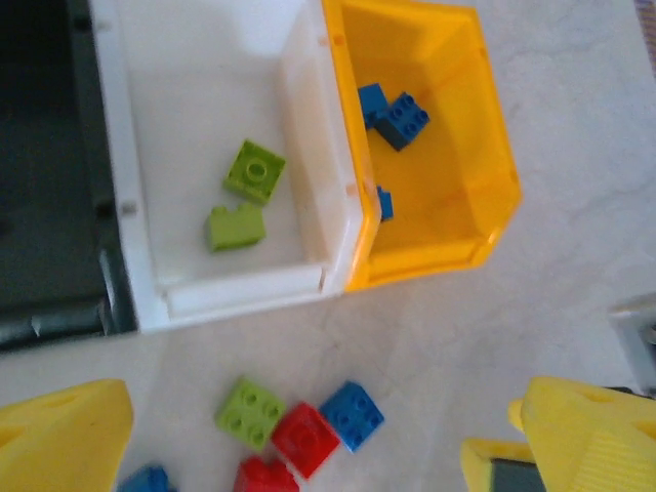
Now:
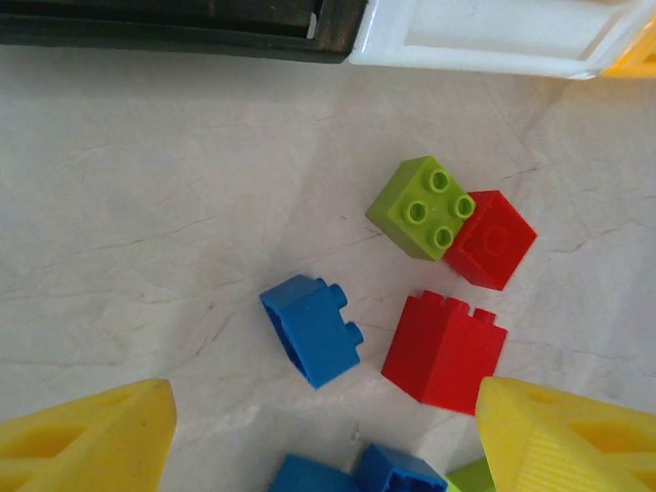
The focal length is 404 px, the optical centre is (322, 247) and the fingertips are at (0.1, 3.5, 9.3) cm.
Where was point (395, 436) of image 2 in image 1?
out of view
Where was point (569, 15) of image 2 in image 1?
[291, 276]
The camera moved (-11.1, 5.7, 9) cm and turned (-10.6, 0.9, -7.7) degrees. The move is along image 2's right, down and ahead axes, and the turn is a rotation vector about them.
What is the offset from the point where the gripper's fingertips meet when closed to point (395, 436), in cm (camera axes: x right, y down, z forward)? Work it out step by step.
Same point in image 1: out of view, so can't triangulate
Depth by eye ≈ 18.8 cm
Right of the camera = (x - centre x) × depth / focal length = (395 - 322) × 18.8 / 404 = 3.4 cm
Down from the camera = (y - centre y) × depth / focal length = (436 - 247) × 18.8 / 404 = 8.8 cm
From the fingertips = (right, down, depth) - fingertips = (3.4, 8.8, 18.8) - (0.1, 3.5, 9.3) = (3.3, 5.3, 9.5) cm
Between the fingers? no
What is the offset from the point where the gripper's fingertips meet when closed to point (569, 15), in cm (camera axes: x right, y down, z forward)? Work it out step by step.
Same point in image 1: (291, 276)
Lens distortion: small
Corrected for the turn = (291, 276) rotated by (10.6, -0.9, 7.7) degrees = (286, 196)
Shift in x = 286 - 569 = -283 px
Pixels from centre = 286 - 322 = -36 px
Depth = (focal length × move right - pixels from centre × move ahead) / shift = (404 × (-11.1) - (-36) × 9) / (-283) = (-4484.4 - (-324)) / (-283) = -4160.4 / (-283) = 14.7 cm
Right of the camera = (x - centre x) × depth / focal length = (569 - 322) × 14.7 / 404 = 9.0 cm
Down from the camera = (y - centre y) × depth / focal length = (15 - 247) × 14.7 / 404 = -8.4 cm
From the fingertips = (right, down, depth) - fingertips = (9.0, -8.4, 14.7) - (0.1, 3.5, 9.3) = (8.9, -11.9, 5.4) cm
Between the fingers? no
